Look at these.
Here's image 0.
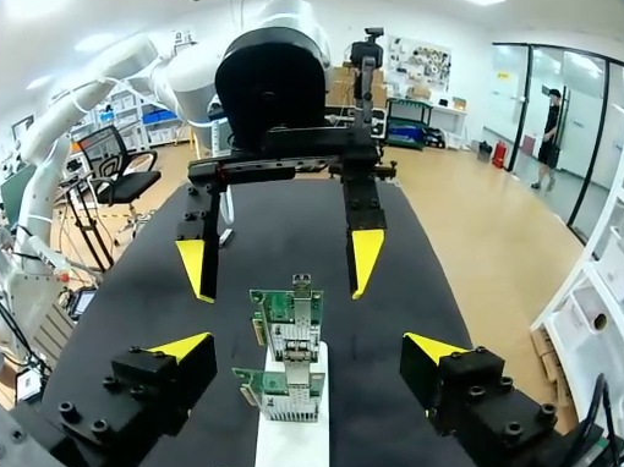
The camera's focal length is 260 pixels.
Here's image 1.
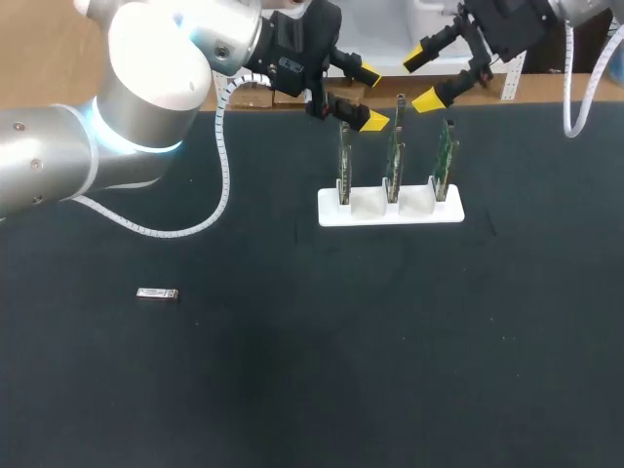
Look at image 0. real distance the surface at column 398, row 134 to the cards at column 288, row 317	3.86 m
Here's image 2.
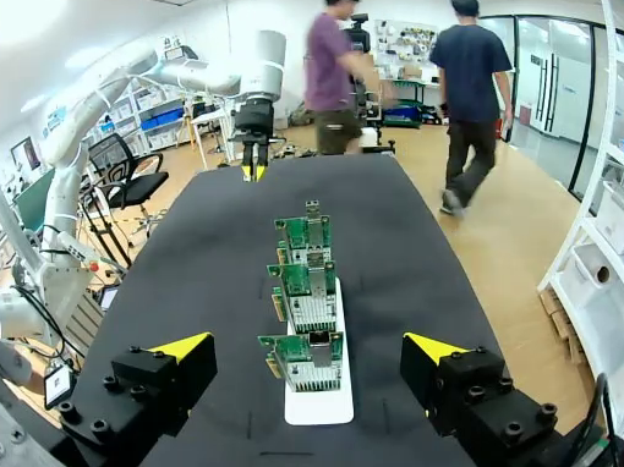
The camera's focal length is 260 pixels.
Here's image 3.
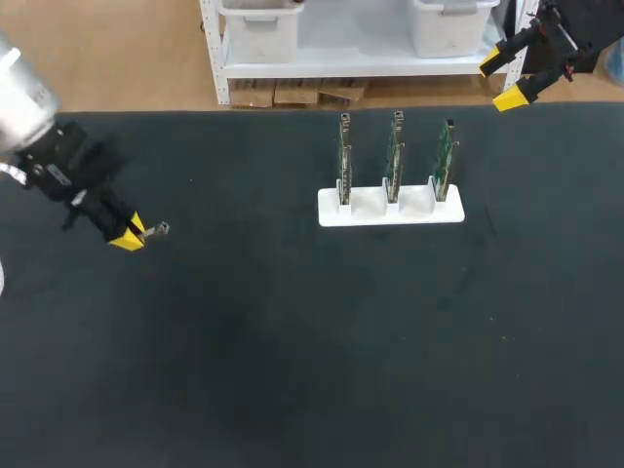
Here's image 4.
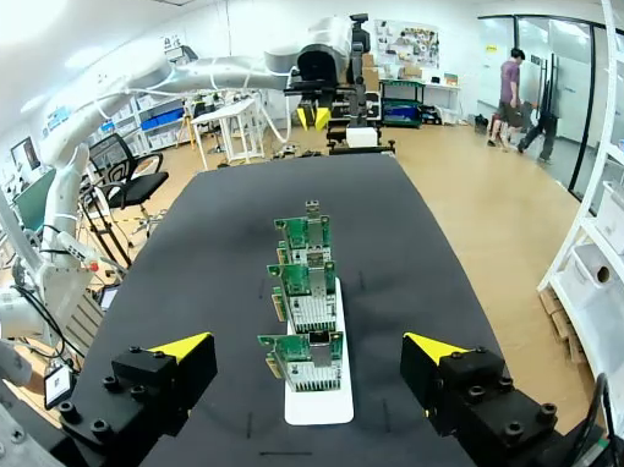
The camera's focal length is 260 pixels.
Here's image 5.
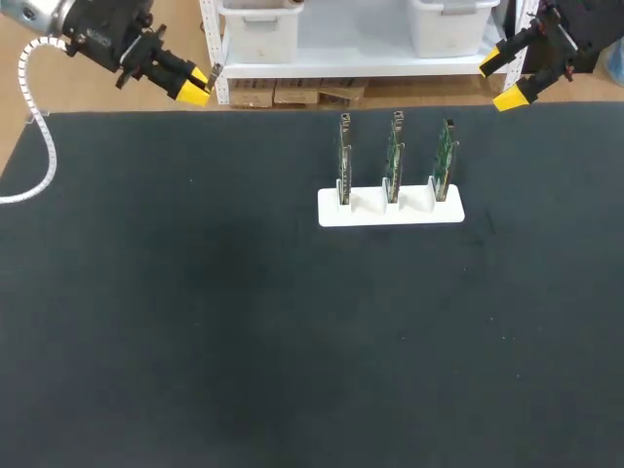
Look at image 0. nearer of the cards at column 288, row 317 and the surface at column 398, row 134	The cards at column 288, row 317
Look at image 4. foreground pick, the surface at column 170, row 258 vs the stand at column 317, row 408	The stand at column 317, row 408
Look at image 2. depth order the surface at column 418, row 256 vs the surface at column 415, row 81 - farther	The surface at column 415, row 81
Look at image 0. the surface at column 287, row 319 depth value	0.24 m
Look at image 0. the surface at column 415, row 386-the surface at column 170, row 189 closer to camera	The surface at column 415, row 386
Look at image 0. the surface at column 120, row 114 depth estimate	3.49 m
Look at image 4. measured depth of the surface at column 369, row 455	0.20 m
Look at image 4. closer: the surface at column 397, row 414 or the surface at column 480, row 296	The surface at column 397, row 414
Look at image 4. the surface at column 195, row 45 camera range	3.03 m
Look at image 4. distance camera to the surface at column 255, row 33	2.94 m
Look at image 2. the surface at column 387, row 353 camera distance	0.30 m
